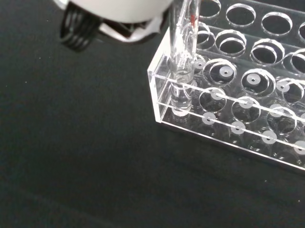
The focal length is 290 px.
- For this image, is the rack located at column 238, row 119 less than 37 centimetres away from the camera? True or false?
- True
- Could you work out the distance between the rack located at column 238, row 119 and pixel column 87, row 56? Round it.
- 15 centimetres
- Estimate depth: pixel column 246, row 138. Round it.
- 23 centimetres
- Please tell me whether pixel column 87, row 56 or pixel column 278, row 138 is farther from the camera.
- Pixel column 87, row 56
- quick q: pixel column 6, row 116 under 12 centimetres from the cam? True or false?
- False
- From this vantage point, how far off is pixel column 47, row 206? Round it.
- 22 centimetres
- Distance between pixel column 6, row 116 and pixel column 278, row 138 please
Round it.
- 23 centimetres
